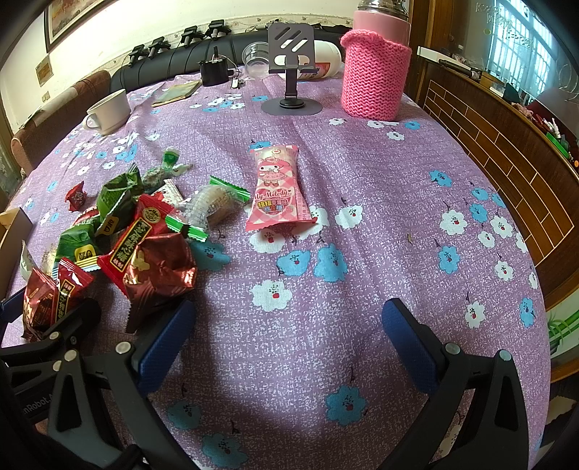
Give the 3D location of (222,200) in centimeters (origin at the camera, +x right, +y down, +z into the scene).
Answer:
(-4.0, -2.4, 13.4)

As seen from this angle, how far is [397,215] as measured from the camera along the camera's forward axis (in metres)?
0.143

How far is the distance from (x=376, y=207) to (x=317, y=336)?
9.6 cm

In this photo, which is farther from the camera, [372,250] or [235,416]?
[372,250]

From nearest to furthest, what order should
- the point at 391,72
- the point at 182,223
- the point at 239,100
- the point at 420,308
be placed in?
the point at 420,308
the point at 182,223
the point at 391,72
the point at 239,100

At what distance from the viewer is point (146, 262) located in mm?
98

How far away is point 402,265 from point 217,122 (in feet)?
0.815

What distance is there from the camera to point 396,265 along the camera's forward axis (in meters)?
0.122

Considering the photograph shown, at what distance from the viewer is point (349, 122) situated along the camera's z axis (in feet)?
0.721

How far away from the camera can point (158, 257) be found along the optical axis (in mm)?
103

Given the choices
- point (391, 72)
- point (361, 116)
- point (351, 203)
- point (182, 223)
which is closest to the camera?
point (182, 223)

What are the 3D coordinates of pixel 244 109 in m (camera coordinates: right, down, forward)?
(-0.057, -0.171, 0.256)

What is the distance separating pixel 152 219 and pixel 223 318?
7.8 centimetres

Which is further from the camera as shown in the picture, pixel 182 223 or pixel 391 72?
pixel 391 72

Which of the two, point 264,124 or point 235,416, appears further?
point 264,124

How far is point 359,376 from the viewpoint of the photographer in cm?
8.8

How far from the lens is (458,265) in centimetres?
11.9

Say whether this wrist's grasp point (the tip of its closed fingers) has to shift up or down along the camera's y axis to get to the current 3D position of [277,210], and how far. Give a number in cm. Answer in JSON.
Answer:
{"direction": "up", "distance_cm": 5.3}

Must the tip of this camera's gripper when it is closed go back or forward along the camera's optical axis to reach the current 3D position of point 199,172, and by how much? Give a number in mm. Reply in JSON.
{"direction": "forward", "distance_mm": 49}

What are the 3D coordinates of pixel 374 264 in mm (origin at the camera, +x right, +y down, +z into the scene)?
(51, 15, 123)

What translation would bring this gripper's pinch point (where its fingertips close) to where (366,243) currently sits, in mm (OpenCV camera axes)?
(48, -34, 2)

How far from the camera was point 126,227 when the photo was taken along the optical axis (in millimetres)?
123

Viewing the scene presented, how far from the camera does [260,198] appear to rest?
0.443 feet

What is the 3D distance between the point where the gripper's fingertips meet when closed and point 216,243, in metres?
0.057

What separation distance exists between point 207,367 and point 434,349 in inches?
3.99

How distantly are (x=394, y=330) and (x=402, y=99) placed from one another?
1.193ft

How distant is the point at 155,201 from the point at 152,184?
0.042m
